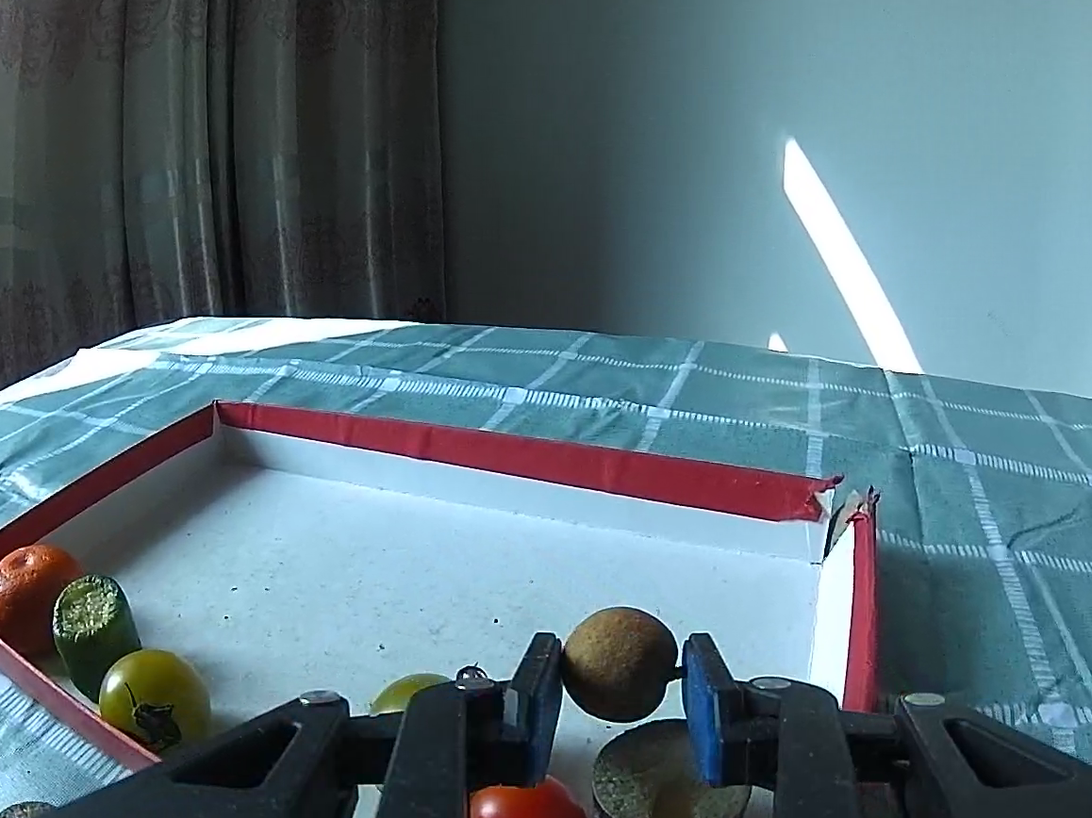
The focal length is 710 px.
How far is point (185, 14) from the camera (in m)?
0.66
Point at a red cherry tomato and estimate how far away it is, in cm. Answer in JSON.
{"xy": [541, 817], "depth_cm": 14.5}
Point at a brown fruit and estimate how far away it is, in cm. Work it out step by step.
Pixel: (620, 651)
Edge pixels: (588, 713), (648, 613)
Size in pixels = sqrt((648 - 588)^2 + (713 - 613)^2) = 117 px
Real size ≈ 2.3 cm
Depth = focal length * real size / size in pixels = 710 * 2.3 / 117 = 14.0 cm
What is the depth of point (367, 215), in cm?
112.9
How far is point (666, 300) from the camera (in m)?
1.12
